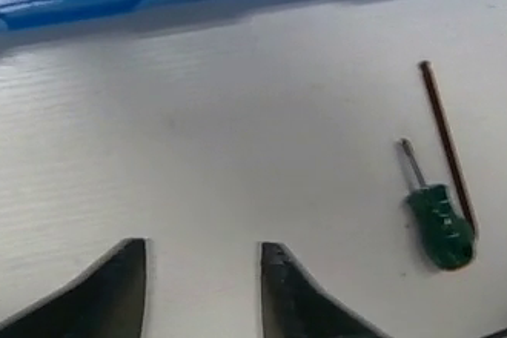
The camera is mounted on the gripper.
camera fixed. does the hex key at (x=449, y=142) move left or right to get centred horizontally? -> Left.
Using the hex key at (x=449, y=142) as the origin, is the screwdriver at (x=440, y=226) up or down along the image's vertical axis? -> Down.
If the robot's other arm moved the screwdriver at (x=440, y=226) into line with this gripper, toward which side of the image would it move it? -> Left.
